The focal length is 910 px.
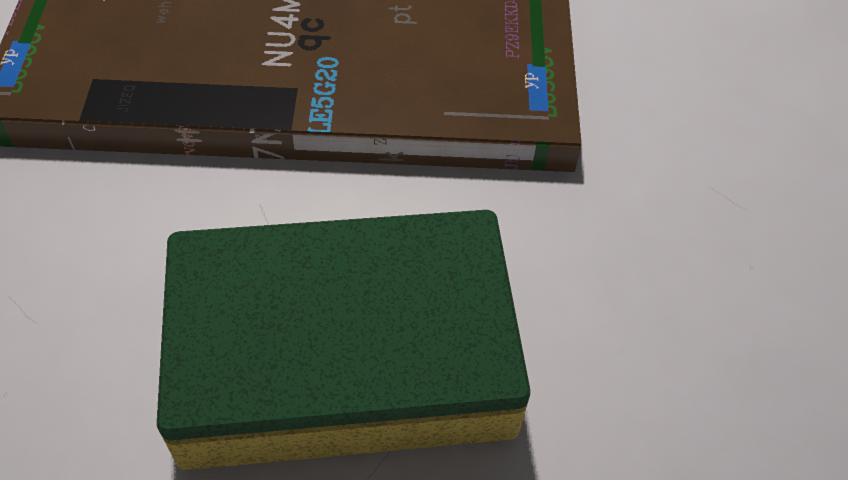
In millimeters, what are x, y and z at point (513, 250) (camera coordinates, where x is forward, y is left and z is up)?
(292, -29, -3)

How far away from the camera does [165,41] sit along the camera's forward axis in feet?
1.052

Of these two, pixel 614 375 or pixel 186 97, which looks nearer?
pixel 614 375

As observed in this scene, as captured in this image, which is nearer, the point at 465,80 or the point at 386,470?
the point at 386,470

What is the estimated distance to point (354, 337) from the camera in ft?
0.789

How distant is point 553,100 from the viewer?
0.310 meters

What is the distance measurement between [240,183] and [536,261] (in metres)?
0.101

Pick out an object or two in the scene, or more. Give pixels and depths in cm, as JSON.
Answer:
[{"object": "sponge", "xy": [338, 339], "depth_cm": 24.0}]

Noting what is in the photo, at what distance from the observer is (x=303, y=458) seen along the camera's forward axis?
24.7 cm

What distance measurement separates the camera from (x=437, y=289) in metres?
0.250

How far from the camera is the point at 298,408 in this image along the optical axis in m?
0.229

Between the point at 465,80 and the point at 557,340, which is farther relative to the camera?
the point at 465,80

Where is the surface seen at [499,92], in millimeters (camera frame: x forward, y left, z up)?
(312, -26, 51)

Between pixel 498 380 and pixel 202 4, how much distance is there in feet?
0.609

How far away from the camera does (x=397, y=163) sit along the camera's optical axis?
1.016ft

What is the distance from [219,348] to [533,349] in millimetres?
93

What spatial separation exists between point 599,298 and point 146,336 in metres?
0.138

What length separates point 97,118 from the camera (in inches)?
11.78
